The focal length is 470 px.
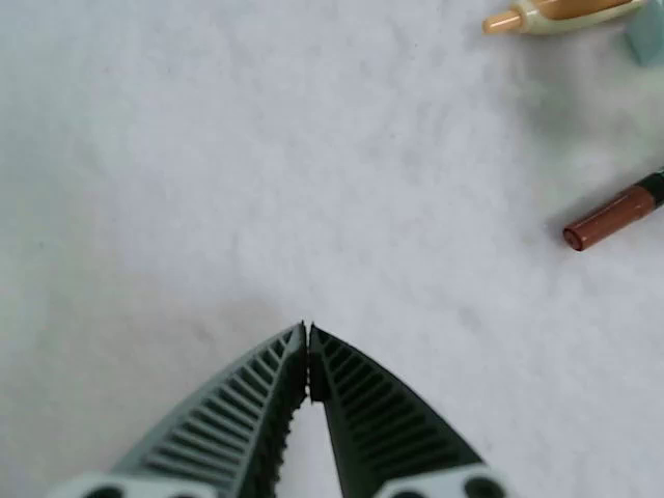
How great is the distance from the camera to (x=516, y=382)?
0.20 m

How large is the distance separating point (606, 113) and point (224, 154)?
0.17 m

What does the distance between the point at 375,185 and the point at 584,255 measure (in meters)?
0.09

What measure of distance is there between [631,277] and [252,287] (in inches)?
6.39

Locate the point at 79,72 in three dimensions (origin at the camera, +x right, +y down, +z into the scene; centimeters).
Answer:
(-11.2, -8.0, 21.7)

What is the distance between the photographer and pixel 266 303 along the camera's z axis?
205mm

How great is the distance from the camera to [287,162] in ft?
0.69

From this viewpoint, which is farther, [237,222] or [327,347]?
[237,222]

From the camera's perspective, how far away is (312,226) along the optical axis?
20.8 centimetres

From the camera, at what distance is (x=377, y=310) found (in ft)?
0.67

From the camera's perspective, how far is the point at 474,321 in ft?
0.66

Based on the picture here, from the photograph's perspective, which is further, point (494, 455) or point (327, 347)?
point (494, 455)

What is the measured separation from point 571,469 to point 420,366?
0.243ft

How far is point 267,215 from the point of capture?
0.686 ft

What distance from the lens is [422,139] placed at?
20.9 centimetres

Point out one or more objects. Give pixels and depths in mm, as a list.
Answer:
- red-brown pen [612, 213]: 191 mm

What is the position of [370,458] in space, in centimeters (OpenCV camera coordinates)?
(0.9, 3.9, 8.7)
